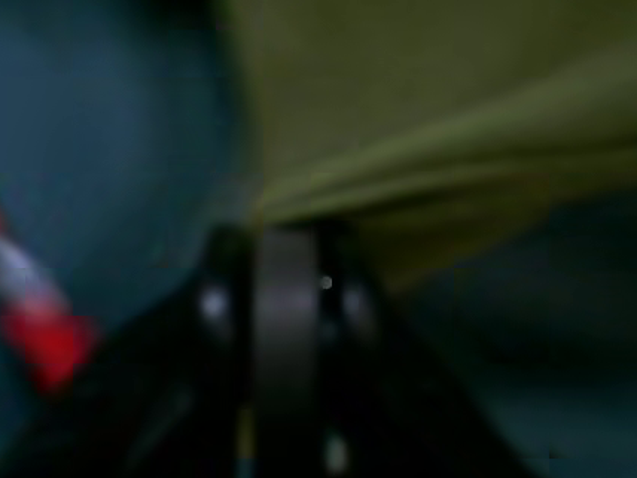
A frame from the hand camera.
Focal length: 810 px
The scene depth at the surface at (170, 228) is 19cm.
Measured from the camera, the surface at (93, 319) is 19cm away.
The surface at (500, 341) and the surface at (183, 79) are 10cm apart.
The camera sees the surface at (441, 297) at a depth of 19cm.
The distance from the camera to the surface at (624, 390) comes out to 19cm.
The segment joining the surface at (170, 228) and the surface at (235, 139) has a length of 3cm.
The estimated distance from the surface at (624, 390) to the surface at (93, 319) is 13cm.
